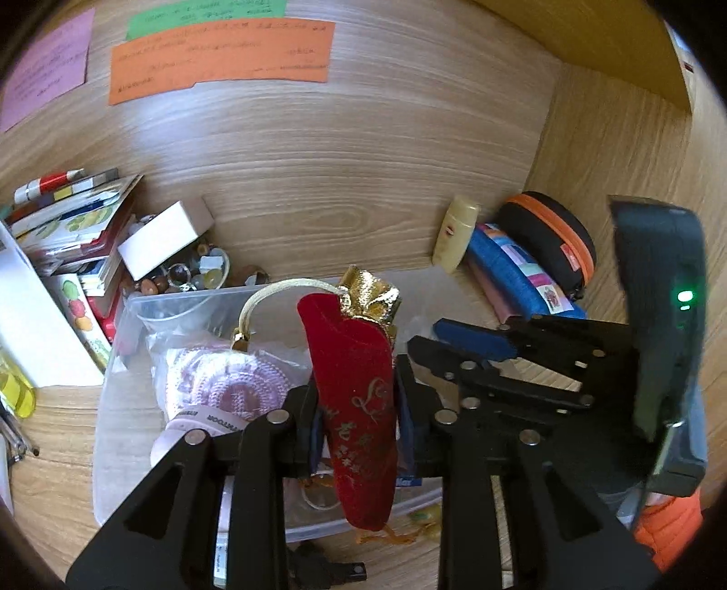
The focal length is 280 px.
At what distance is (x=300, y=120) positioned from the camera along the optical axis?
0.22m

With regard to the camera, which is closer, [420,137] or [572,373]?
[572,373]

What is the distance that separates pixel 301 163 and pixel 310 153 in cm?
1.3

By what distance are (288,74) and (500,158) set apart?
28.6 cm

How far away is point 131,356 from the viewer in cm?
19.2

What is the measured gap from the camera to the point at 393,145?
0.873 ft

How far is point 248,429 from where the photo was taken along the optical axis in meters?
0.07

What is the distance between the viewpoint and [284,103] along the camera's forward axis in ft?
0.66

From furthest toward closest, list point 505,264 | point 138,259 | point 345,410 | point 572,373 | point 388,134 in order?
point 505,264, point 388,134, point 138,259, point 572,373, point 345,410

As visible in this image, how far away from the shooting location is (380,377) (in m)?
0.09

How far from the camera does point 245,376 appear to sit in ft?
0.41

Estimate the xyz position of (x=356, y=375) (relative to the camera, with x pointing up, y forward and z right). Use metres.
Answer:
(-0.025, 0.085, -0.002)

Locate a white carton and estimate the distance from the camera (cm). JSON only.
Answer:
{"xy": [163, 236], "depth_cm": 17.0}

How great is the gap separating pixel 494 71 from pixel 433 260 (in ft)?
0.88

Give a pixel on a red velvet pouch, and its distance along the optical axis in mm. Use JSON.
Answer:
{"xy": [359, 408], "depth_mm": 85}

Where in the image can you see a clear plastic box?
(136, 303)

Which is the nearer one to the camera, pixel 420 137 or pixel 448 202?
pixel 420 137

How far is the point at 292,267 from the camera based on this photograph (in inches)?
12.49

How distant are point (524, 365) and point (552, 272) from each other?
0.381 feet

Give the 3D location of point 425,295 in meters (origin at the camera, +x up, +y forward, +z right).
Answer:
(-0.001, 0.243, 0.055)
